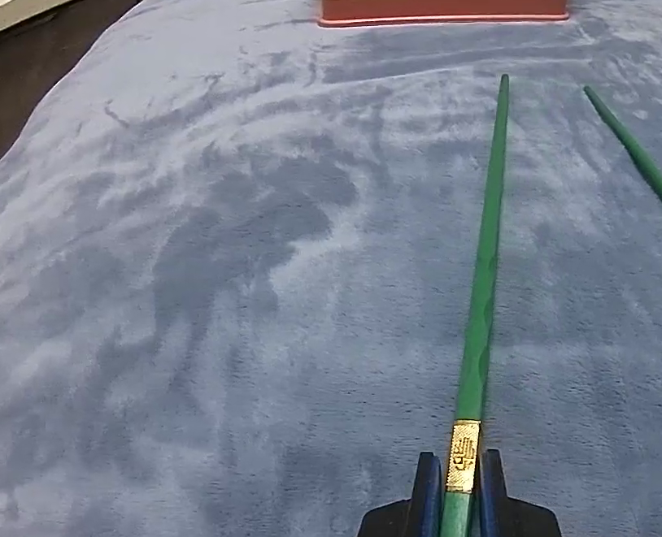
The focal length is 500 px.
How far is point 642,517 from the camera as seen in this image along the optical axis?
10.3 centimetres

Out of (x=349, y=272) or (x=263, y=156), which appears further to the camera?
(x=263, y=156)

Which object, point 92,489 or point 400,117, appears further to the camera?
point 400,117

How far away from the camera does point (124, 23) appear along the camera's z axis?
441 millimetres

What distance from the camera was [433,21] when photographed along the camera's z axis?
317 millimetres

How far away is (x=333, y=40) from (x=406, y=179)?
0.524 ft

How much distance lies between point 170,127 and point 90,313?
120mm

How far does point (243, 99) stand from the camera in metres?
0.262

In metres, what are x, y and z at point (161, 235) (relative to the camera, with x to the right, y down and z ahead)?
(-0.069, -0.015, 0.195)

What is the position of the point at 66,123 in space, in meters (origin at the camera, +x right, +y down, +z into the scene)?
(-0.184, -0.101, 0.297)

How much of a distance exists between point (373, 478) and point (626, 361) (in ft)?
0.284

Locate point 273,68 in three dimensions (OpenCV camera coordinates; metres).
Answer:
(-0.039, -0.120, 0.285)

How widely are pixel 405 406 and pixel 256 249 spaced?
82mm

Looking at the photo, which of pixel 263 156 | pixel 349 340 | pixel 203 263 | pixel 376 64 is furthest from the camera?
pixel 376 64

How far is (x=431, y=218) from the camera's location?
0.184 m

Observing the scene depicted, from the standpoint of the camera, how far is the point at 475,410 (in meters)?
0.127

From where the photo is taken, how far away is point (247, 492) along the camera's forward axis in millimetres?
128

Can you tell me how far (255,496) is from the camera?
12.7cm

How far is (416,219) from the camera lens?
0.185 metres

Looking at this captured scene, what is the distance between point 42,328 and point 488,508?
0.173 m

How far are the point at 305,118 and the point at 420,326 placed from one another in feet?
0.433

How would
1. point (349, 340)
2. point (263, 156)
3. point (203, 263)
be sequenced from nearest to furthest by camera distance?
1. point (349, 340)
2. point (203, 263)
3. point (263, 156)

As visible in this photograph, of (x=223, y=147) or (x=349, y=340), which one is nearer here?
(x=349, y=340)
